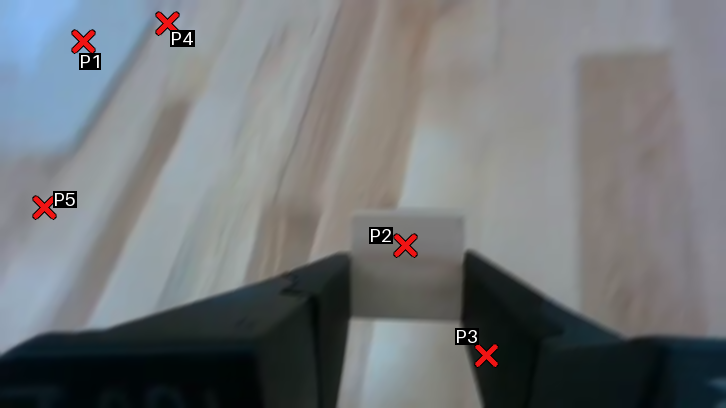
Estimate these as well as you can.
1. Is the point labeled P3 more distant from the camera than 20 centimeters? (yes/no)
no
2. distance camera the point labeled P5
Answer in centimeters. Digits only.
26.8
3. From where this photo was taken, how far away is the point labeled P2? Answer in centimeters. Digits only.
9.8
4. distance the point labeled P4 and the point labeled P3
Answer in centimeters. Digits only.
38.0
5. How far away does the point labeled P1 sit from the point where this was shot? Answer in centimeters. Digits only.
34.5
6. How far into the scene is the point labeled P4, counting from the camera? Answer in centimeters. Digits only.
33.0
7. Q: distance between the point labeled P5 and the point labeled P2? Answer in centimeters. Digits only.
30.0
